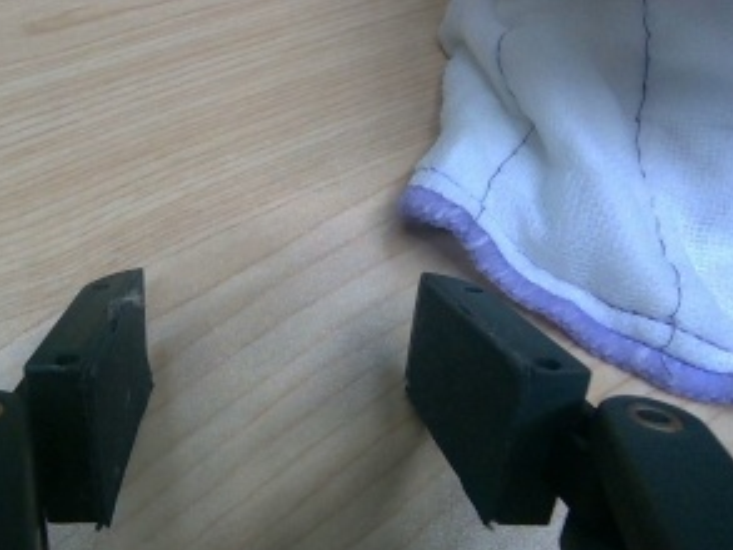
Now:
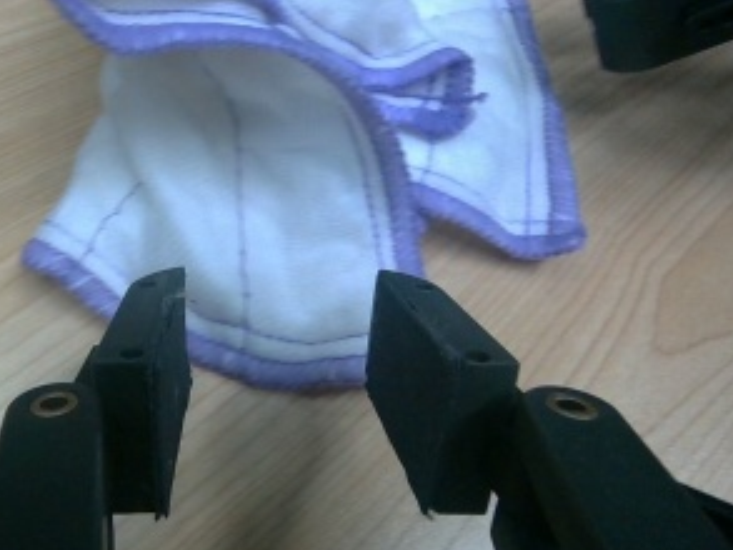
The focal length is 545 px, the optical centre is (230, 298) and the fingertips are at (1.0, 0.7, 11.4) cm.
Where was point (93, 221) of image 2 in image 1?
[482, 177]
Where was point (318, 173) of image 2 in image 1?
out of view
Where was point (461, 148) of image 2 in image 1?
out of view
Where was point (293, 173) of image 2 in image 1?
[723, 155]
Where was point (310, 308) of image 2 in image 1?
out of view
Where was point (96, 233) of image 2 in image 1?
[486, 191]
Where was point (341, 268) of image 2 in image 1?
out of view
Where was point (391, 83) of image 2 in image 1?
out of view
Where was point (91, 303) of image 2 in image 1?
[486, 266]
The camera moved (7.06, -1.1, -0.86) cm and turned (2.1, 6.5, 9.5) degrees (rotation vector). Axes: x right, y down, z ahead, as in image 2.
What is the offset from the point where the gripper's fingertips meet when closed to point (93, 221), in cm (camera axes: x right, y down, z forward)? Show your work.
Same point in image 1: (482, 177)
Lens distortion: small
Without the rotation = (482, 177) rotated by (-2.1, -6.5, -9.5) degrees = (389, 169)
Disparity in x = 389 - 93 = 296 px
Pixels from centre = 389 - 230 = 159 px
Depth = (focal length · move right - pixels from centre · move ahead) / disparity = (545 · 7.06 - 159 · (-0.86)) / 296 = (3847.7 - (-136.74)) / 296 = 3984.44 / 296 = 13.5 cm
Right of the camera = (x - centre x) · depth / focal length = (93 - 230) · 13.5 / 545 = -3.4 cm
Down from the camera = (y - centre y) · depth / focal length = (221 - 298) · 13.5 / 545 = -1.9 cm
From the fingertips = (right, down, depth) - fingertips = (-3.4, -1.9, 13.5) - (1.0, 0.7, 11.4) = (-4.4, -2.6, 2.1) cm
Would the fingertips close on that exact spot? no
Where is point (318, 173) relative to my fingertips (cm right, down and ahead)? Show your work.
Same point in image 1: out of view, so can't triangulate
Depth ≈ 13.4 cm
Right of the camera = (x - centre x) · depth / focal length = (318 - 230) · 13.4 / 545 = 2.2 cm
Down from the camera = (y - centre y) · depth / focal length = (173 - 298) · 13.4 / 545 = -3.1 cm
From the fingertips = (right, down, depth) - fingertips = (2.2, -3.1, 13.4) - (1.0, 0.7, 11.4) = (1.2, -3.8, 2.0) cm
Would the fingertips close on that exact spot? no
